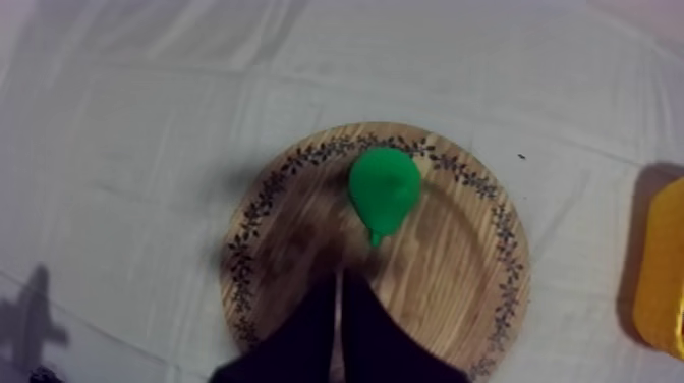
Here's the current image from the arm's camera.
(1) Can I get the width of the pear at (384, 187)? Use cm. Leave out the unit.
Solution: 6.4
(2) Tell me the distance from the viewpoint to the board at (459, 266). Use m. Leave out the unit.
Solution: 0.375
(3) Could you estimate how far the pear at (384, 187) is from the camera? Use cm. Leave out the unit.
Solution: 33.3
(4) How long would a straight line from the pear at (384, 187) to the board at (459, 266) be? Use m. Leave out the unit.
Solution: 0.117
